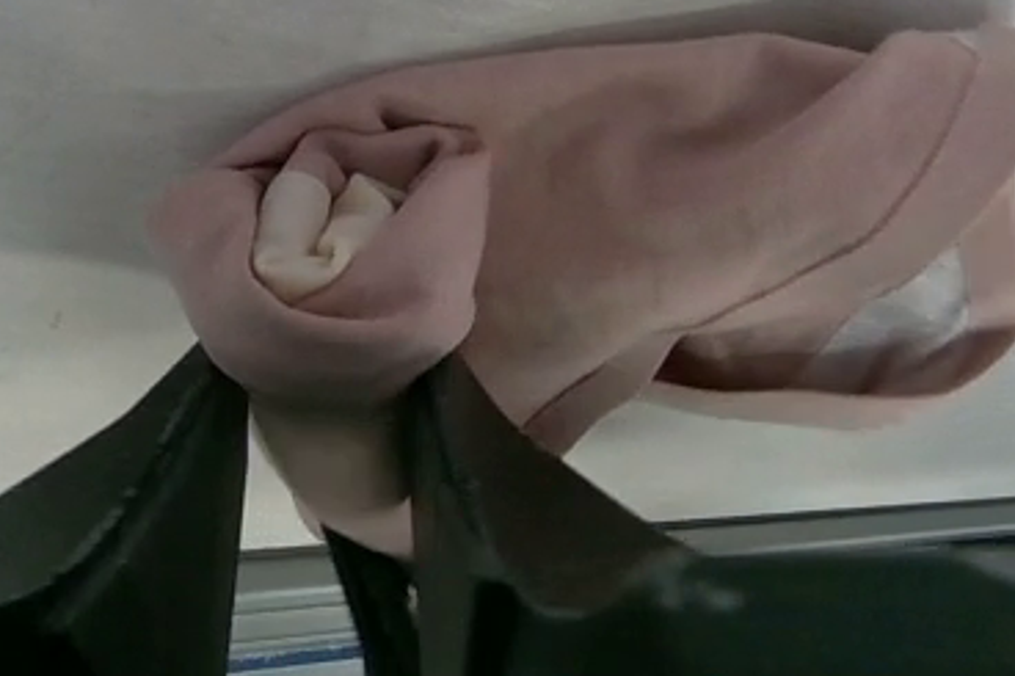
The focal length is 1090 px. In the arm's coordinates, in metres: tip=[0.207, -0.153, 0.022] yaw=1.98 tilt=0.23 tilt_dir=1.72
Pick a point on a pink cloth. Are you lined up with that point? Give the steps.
Pink cloth: at (740, 224)
Spot straight below the gripper: (333, 347)
Error right in the image: about 0.054 m
Error up in the image: about 0.017 m
Image right, in the arm's axes = (cos(yaw), sin(yaw)) = (cos(1.98), sin(1.98)) = (-0.398, 0.917)
Image up, in the arm's axes = (-sin(yaw), cos(yaw)) = (-0.917, -0.398)
Move = error right * image right + error up * image up = 0.054 * (-0.398, 0.917) + 0.017 * (-0.917, -0.398) = (-0.037, 0.043) m
Target = tip + move = (0.207, -0.153) + (-0.037, 0.043) = (0.170, -0.110) m
Distance to move = sqrt((-0.037)^2 + 0.043^2) = 0.057 m
Lined up (within 0.02 m)? 0.057 >= 0.02, so no
